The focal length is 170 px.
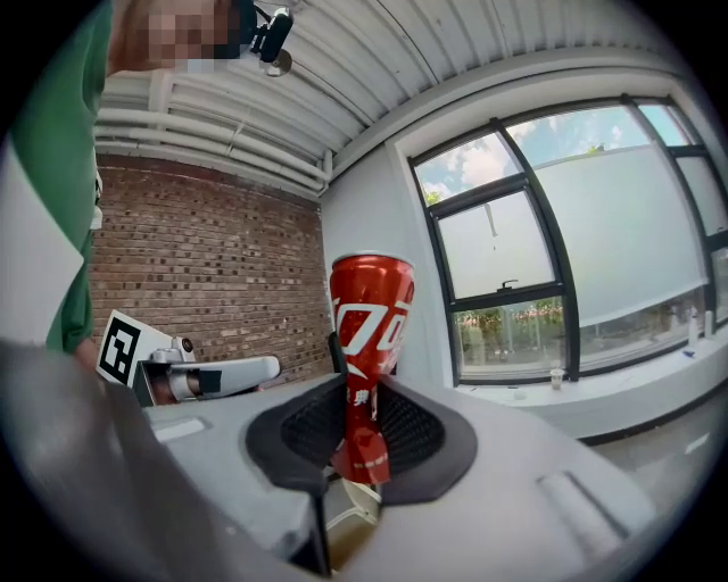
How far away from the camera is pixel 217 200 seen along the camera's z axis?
108.4 cm

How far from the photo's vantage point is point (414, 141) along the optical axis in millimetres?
1247

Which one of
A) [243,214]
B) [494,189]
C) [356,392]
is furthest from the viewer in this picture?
[243,214]

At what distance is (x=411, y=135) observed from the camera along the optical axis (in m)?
1.180

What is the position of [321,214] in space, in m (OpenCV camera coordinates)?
(-0.520, -0.945, 1.937)

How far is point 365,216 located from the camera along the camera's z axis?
1.501 m

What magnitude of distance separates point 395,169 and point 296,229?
3.664 feet

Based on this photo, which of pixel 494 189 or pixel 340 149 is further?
pixel 340 149

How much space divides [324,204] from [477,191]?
1600 mm

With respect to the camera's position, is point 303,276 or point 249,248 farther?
point 303,276

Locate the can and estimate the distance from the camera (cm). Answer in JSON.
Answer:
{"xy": [370, 352], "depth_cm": 9.1}

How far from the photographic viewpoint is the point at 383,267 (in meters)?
0.099

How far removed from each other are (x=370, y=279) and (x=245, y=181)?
6.390 feet

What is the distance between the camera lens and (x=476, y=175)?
44.03 inches

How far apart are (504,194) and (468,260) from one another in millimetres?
602

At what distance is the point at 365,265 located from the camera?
3.90 inches

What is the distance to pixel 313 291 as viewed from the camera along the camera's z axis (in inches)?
67.44

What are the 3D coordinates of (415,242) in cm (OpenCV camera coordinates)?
(37.7, -36.7, 120.8)
